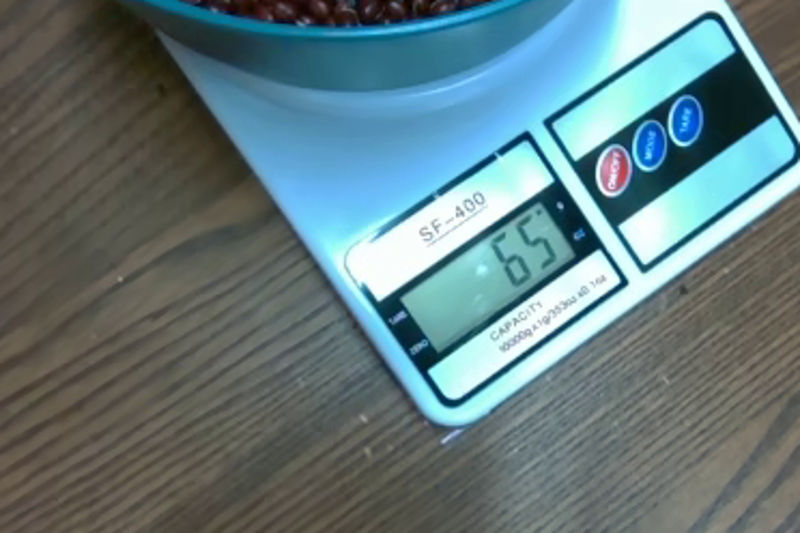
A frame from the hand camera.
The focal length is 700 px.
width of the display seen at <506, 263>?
0.8 in.

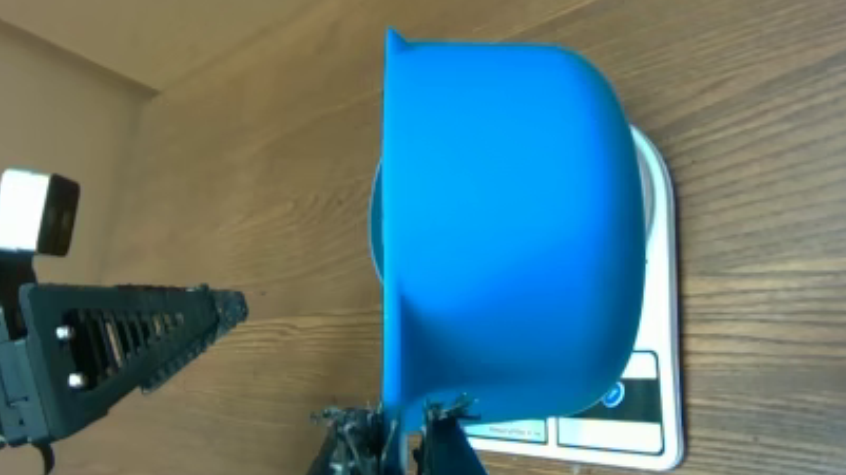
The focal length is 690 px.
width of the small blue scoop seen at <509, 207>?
1.6 in.

